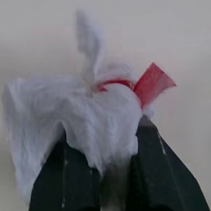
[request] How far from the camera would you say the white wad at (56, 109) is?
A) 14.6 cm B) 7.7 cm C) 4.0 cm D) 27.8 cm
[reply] B
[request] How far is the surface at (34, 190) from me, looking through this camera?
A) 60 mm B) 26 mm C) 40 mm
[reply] A
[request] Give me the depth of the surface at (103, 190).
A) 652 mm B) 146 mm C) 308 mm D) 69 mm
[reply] D
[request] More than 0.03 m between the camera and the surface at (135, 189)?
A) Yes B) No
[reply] A
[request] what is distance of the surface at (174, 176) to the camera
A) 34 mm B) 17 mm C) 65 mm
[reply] C
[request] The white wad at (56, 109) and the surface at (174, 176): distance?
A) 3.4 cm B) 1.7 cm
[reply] A
